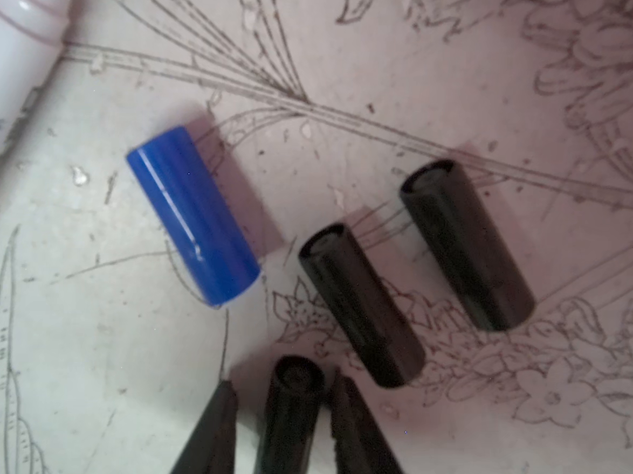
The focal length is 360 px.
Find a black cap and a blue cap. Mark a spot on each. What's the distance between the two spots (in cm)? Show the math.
Black cap: pixel (287, 438), depth ≈ 8.6 cm
Blue cap: pixel (193, 220), depth ≈ 7.3 cm
Gap across the image ≈ 5.2 cm
Depth gap = 8.6 − 7.3 = 1.3 cm
Total distance = √(gap across the image² + depth gap²) = √(5.2² + 1.3²) = 5.4 cm
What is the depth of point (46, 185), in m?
0.083
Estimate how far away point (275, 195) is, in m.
0.082
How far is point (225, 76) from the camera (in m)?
0.076
